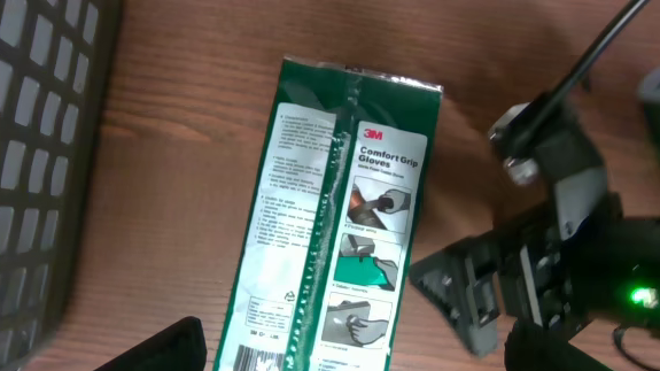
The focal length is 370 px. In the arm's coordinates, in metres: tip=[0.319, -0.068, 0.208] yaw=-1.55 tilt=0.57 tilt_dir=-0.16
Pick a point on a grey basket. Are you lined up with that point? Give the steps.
Grey basket: pixel (47, 36)
Where the gripper would land: (321, 274)
Offset right in the image ≈ -0.165 m
Offset up in the image ≈ 0.144 m
Image right, in the arm's axes = (cos(yaw), sin(yaw)) = (cos(-1.55), sin(-1.55)) = (0.021, -1.000)
Image up, in the arm's axes = (-sin(yaw), cos(yaw)) = (1.000, 0.021)
Move = offset right * image right + offset up * image up = -0.165 * (0.021, -1.000) + 0.144 * (1.000, 0.021) = (0.141, 0.168) m
Goal = tip + move = (0.319, -0.068) + (0.141, 0.168) = (0.460, 0.100) m
Length of the move = sqrt(0.141^2 + 0.168^2) = 0.219 m
Lined up (within 0.02 m)? 0.219 >= 0.02, so no
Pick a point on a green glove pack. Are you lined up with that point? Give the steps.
Green glove pack: pixel (302, 360)
Where the gripper would land: (321, 274)
Offset right in the image ≈ -0.014 m
Offset up in the image ≈ -0.069 m
Image right, in the arm's axes = (cos(yaw), sin(yaw)) = (cos(-1.55), sin(-1.55)) = (0.021, -1.000)
Image up, in the arm's axes = (-sin(yaw), cos(yaw)) = (1.000, 0.021)
Move = offset right * image right + offset up * image up = -0.014 * (0.021, -1.000) + (-0.069) * (1.000, 0.021) = (-0.069, 0.013) m
Goal = tip + move = (0.319, -0.068) + (-0.069, 0.013) = (0.250, -0.055) m
Length of the move = sqrt((-0.069)^2 + 0.013^2) = 0.070 m
Lined up (within 0.02 m)? 0.070 >= 0.02, so no
